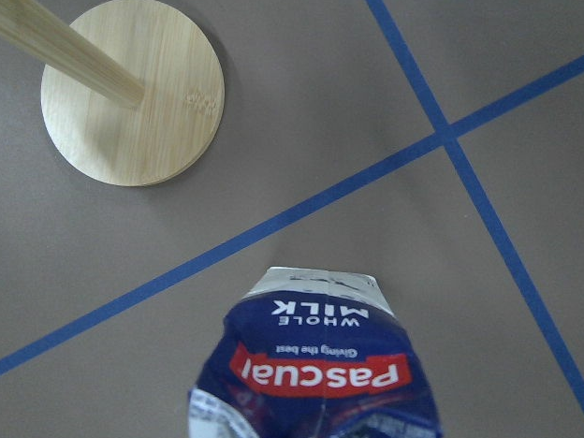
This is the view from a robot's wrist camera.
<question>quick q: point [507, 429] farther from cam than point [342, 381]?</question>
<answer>yes</answer>
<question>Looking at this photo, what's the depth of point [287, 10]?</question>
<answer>Maybe 29.9 cm.</answer>
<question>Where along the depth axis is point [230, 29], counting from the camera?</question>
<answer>Approximately 30.2 cm.</answer>
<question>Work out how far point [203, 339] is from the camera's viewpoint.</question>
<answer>Depth: 30.4 cm.</answer>
